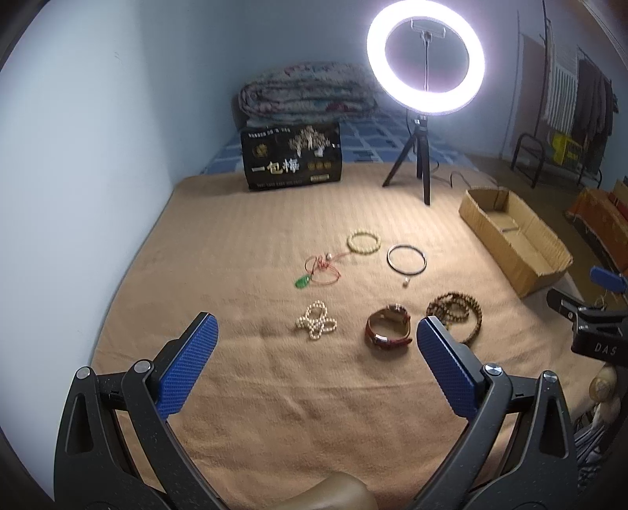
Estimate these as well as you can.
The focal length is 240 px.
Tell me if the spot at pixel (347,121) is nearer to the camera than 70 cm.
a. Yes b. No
b
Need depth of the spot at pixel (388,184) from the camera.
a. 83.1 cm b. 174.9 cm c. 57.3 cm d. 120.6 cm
c
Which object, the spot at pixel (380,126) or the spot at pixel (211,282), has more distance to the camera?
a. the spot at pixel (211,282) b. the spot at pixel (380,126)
b
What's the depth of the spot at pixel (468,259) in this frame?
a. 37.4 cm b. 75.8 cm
a
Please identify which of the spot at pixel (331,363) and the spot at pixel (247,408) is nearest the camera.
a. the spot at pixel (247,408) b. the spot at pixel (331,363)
a
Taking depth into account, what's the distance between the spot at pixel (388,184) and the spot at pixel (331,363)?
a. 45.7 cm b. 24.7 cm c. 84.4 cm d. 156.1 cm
a
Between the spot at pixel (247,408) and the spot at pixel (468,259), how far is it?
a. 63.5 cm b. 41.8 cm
b
